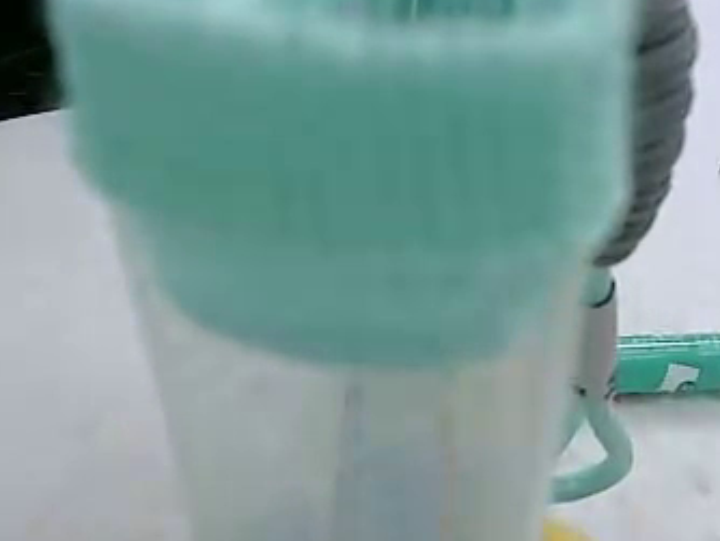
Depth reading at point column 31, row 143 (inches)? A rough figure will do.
18
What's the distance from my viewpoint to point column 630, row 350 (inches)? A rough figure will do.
13
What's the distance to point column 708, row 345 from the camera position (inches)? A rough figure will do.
13
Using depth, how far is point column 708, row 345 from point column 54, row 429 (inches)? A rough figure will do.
9
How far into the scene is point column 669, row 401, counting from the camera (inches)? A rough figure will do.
13
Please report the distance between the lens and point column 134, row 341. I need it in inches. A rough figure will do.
14
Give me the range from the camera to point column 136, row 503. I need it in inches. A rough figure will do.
12
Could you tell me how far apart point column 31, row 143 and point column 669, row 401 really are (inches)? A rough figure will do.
12
